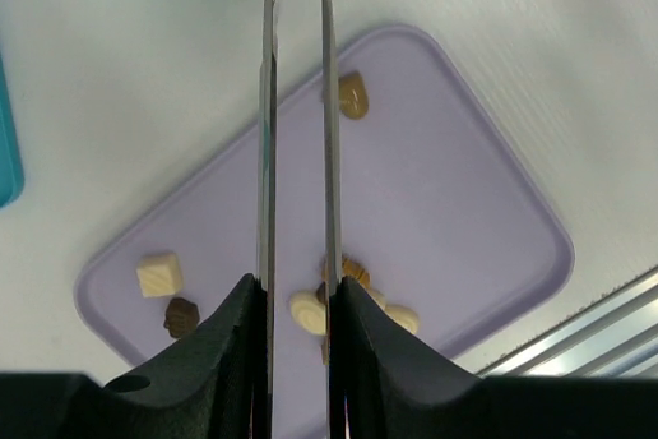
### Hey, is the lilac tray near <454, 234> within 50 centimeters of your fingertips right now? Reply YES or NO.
YES

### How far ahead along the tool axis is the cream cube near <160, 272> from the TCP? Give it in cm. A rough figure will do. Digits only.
11

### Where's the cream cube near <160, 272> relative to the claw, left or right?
left

